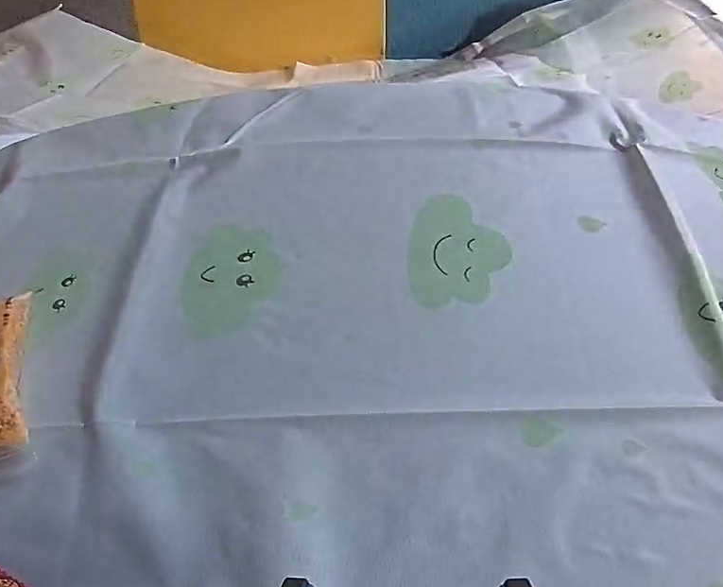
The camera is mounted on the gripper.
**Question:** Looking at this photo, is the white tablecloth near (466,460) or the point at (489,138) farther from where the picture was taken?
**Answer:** Of the white tablecloth near (466,460) and the point at (489,138), the one sitting further away is the point at (489,138).

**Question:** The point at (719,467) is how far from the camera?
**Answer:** The range from the camera to the point at (719,467) is 0.175 metres.

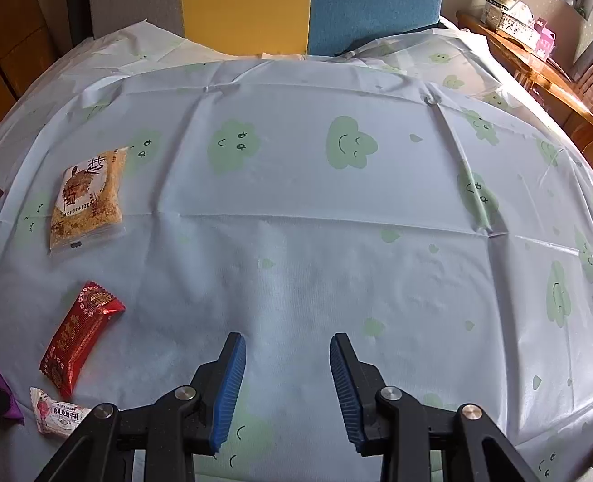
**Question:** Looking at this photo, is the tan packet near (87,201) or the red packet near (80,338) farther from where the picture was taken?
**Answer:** Of the tan packet near (87,201) and the red packet near (80,338), the one sitting further away is the tan packet.

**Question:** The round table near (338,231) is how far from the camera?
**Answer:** The range from the camera to the round table near (338,231) is 0.186 metres.

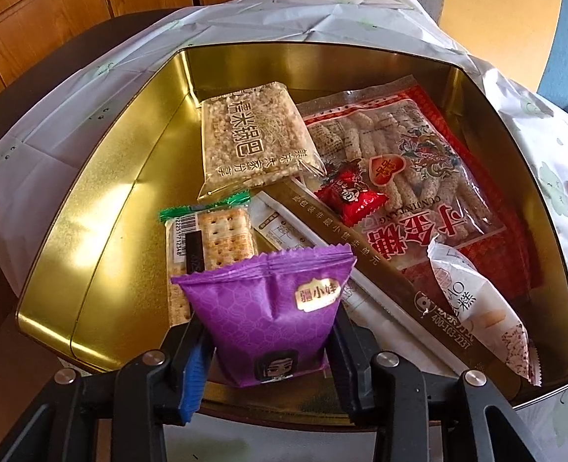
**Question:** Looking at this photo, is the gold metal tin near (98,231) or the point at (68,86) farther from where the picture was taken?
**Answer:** Of the gold metal tin near (98,231) and the point at (68,86), the one sitting further away is the point at (68,86).

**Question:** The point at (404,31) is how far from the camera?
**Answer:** The range from the camera to the point at (404,31) is 0.388 metres.

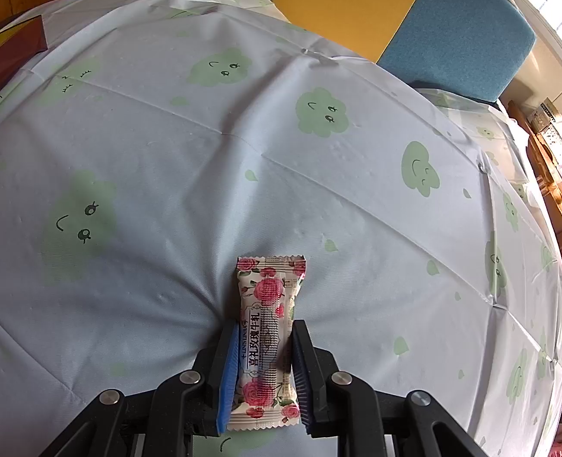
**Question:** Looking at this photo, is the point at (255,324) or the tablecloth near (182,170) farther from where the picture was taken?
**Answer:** Of the point at (255,324) and the tablecloth near (182,170), the one sitting further away is the tablecloth near (182,170).

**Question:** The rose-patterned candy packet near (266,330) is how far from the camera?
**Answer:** The range from the camera to the rose-patterned candy packet near (266,330) is 0.106 metres.

